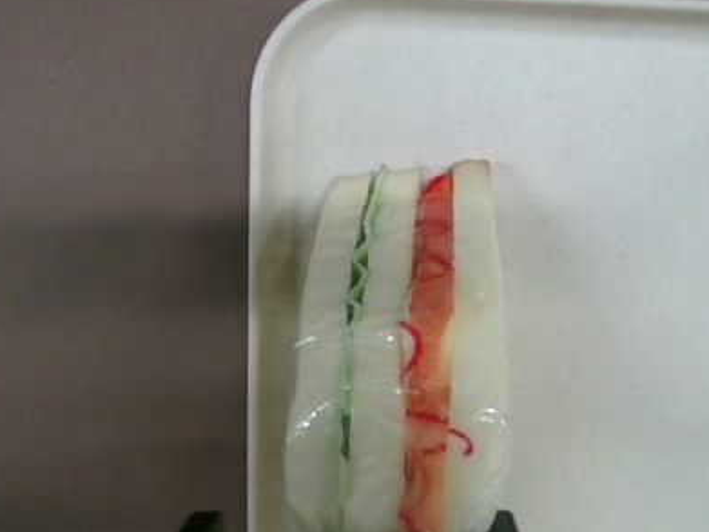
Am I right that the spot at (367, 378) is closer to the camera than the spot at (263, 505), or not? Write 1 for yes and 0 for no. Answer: 1
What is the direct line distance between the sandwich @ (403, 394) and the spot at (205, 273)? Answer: 10.7 centimetres or so.
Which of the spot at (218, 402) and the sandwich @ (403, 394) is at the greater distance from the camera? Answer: The spot at (218, 402) is deeper.
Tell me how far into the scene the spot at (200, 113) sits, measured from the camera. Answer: 22.0 centimetres from the camera.
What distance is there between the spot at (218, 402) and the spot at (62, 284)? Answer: Looks like 6.1 centimetres.
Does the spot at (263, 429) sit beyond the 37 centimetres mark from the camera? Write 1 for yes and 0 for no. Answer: 0
